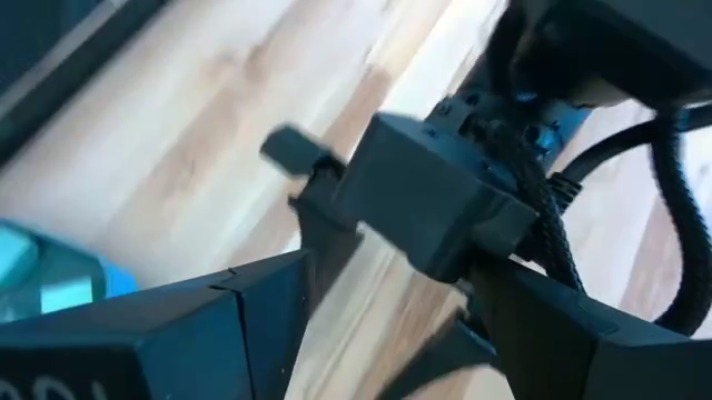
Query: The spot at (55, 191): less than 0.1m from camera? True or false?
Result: False.
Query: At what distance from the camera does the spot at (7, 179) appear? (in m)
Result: ~0.30m.
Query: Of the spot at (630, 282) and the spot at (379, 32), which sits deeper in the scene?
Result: The spot at (379, 32).
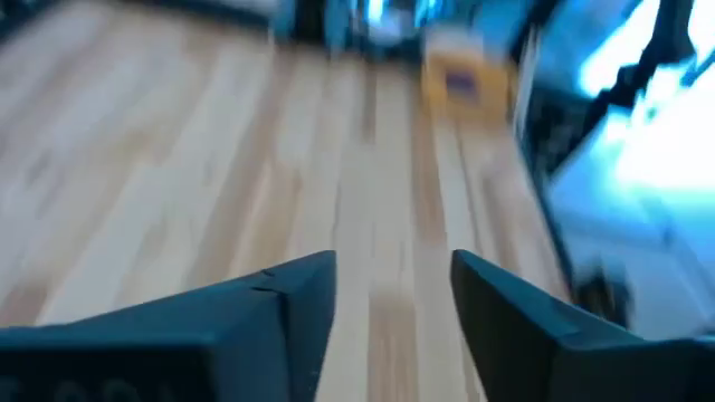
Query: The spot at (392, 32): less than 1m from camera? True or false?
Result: True.
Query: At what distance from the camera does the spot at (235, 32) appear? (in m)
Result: ~0.60m.
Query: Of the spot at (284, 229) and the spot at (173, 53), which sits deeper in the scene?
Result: The spot at (173, 53).
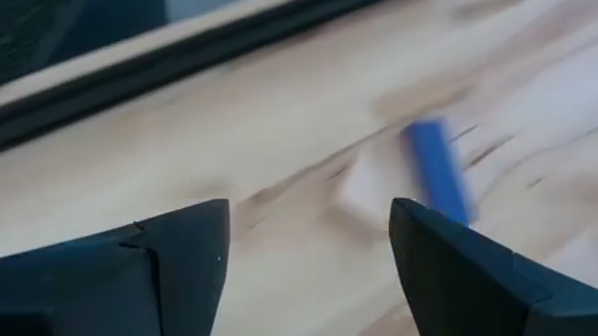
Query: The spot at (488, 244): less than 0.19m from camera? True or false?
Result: True.
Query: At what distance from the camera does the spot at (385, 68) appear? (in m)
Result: ~0.34m.
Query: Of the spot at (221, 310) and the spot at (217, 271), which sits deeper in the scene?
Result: The spot at (221, 310).
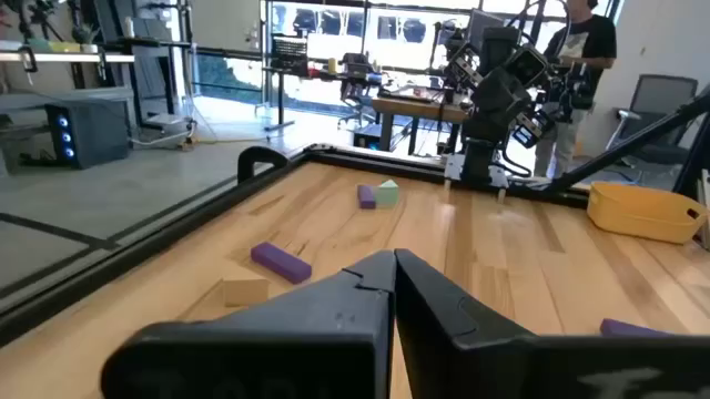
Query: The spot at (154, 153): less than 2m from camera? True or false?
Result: False.
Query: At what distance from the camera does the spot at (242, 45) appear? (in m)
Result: ~4.37m.
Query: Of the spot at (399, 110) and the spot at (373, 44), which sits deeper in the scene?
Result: The spot at (373, 44).
